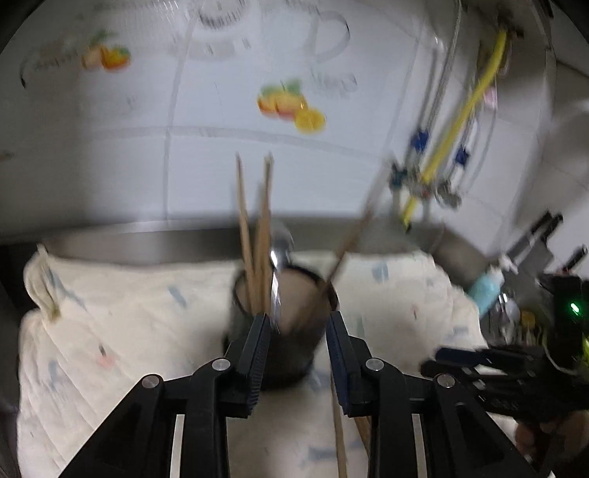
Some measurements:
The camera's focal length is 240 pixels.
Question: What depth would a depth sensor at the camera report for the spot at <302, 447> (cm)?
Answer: About 17.5 centimetres.

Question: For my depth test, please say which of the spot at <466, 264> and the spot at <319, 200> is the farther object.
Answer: The spot at <466, 264>.

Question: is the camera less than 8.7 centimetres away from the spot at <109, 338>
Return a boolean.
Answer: False

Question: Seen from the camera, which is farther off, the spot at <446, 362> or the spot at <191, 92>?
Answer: The spot at <191, 92>.

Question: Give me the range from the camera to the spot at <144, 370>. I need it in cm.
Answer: About 20.1 centimetres.

